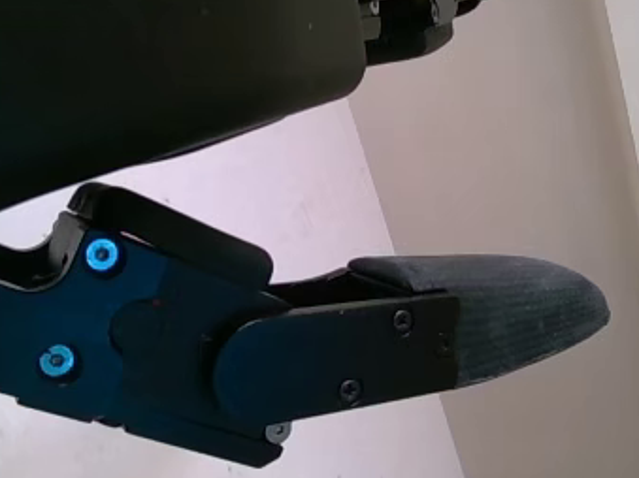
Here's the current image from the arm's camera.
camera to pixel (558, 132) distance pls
0.539 meters

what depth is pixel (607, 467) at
0.627 meters

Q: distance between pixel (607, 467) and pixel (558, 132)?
0.294 meters

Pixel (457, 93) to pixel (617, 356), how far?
0.246 meters

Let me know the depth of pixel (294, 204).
0.432 meters

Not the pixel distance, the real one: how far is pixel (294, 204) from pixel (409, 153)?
0.169 meters

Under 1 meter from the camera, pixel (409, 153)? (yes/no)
yes

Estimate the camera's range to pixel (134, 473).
0.250 meters

